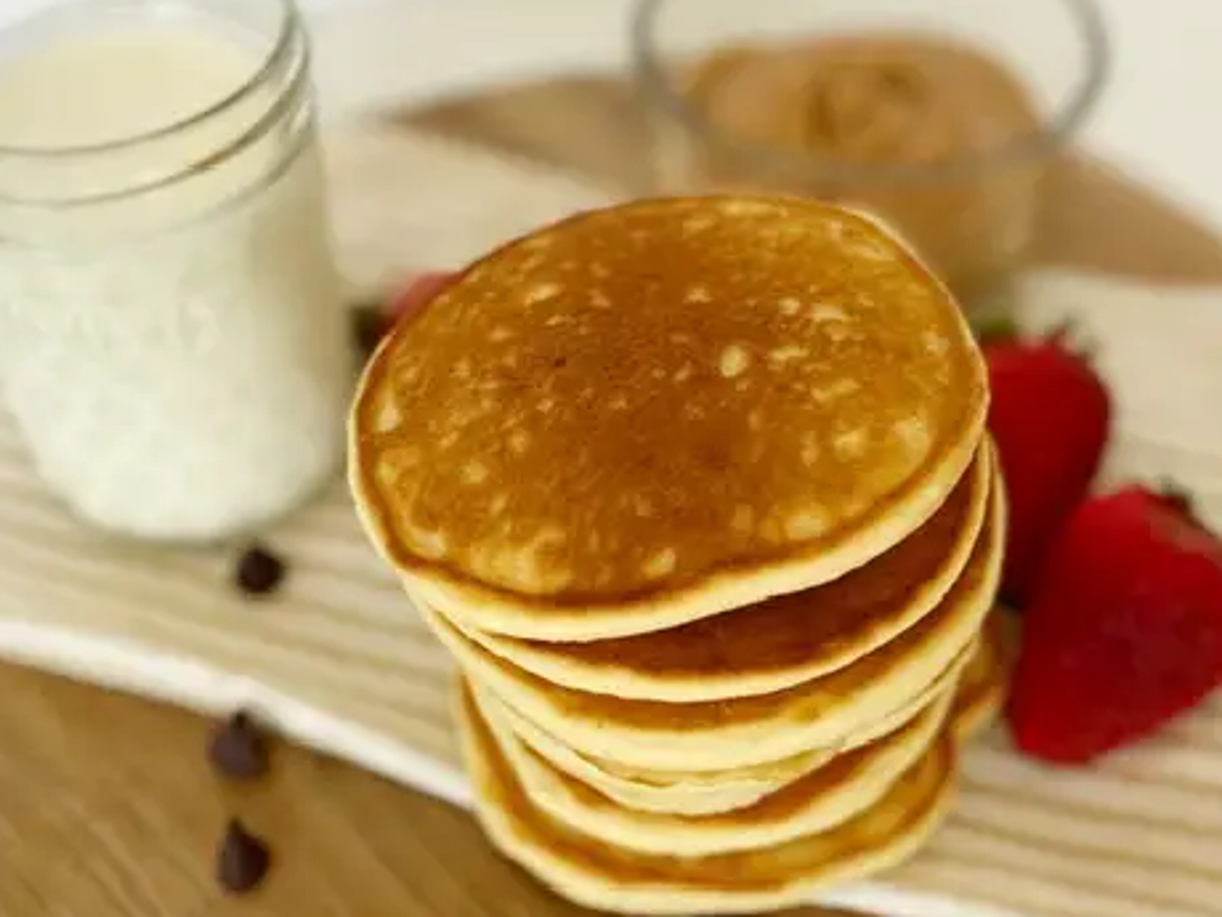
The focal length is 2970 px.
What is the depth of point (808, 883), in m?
0.442
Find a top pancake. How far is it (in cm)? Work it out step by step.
Position in the image: (665, 415)
Endpoints: (351, 485), (973, 346)
Span in the image = sqrt((973 - 351)^2 + (485 - 346)^2) = 637 px
Real span: about 8.9 cm
Distance from the camera = focal length * real span / span in the image = 2970 * 8.9 / 637 = 41.5 cm
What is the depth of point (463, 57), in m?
0.661
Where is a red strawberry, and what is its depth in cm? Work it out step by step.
Position in the image: (1130, 625)
Endpoints: (1024, 750), (1210, 532)
Span in the image = sqrt((1210 - 1024)^2 + (750 - 532)^2) = 287 px
Real span: about 4.4 cm
Distance from the camera = focal length * real span / span in the image = 2970 * 4.4 / 287 = 45.5 cm
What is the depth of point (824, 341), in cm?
42.2
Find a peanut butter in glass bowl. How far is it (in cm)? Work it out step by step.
Position in the image: (877, 81)
Endpoints: (638, 17), (1074, 128)
Span in the image = sqrt((1074 - 638)^2 + (128 - 17)^2) = 450 px
Real span: about 8.8 cm
Distance from the camera = focal length * real span / span in the image = 2970 * 8.8 / 450 = 58.1 cm
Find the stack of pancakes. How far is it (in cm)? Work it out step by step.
Position in the image: (697, 543)
Endpoints: (628, 208), (771, 905)
Span in the image = sqrt((771 - 628)^2 + (905 - 208)^2) = 712 px
Real span: about 10.0 cm
Distance from the camera = focal length * real span / span in the image = 2970 * 10.0 / 712 = 41.7 cm
